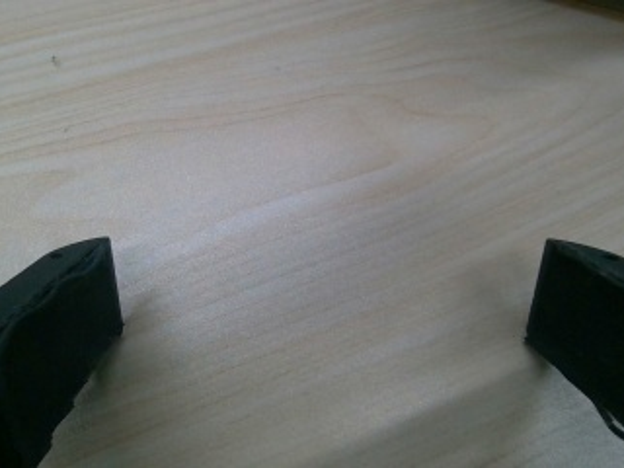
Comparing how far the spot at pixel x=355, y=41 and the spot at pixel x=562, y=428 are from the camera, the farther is the spot at pixel x=355, y=41.
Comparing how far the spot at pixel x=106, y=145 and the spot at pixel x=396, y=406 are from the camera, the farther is the spot at pixel x=106, y=145.
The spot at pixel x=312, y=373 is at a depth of 92 mm.
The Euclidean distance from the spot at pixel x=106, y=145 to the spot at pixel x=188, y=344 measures 62 mm.
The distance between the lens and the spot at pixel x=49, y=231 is 103 mm.
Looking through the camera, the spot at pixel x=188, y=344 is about 93 mm away.
